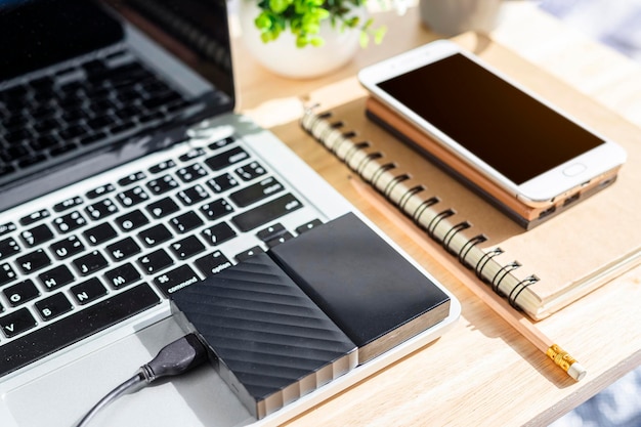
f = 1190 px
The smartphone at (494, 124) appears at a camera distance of 26.8 inches.
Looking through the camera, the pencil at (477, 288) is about 24.9 inches away.
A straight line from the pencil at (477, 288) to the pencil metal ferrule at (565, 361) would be 2.6 inches long.
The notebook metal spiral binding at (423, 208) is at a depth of 26.0 inches.
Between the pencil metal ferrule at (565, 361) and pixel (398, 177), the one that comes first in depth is the pencil metal ferrule at (565, 361).
